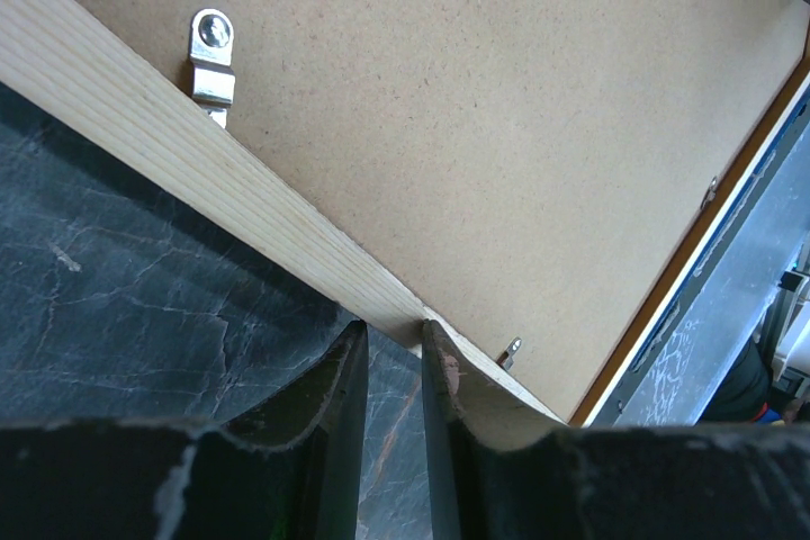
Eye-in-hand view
How far am I from the small metal clip at (210,34), measured at the fingertips? Answer in a sentence. The straight-line distance between the gripper tips and the small metal clip at (210,34) is 9.3 centimeters.
